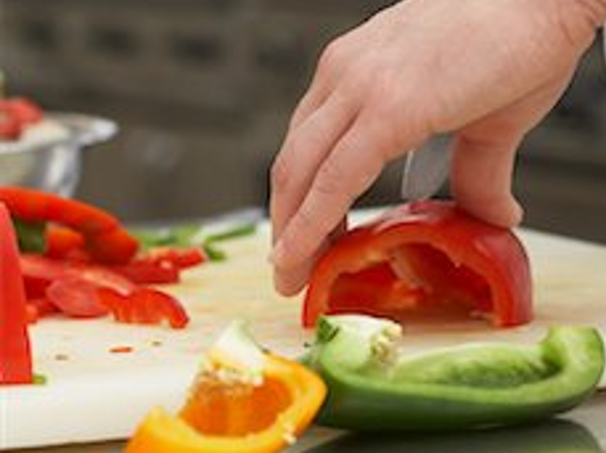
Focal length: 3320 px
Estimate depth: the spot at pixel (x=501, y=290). Close to 127.0 centimetres.
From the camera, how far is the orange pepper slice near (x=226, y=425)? 109.3 centimetres from the camera.
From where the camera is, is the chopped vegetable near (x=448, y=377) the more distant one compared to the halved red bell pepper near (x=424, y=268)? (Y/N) N.
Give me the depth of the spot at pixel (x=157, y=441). Its depth is about 105.6 centimetres.
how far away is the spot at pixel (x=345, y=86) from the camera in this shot Depth: 123.2 centimetres.
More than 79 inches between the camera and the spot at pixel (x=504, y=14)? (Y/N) N.
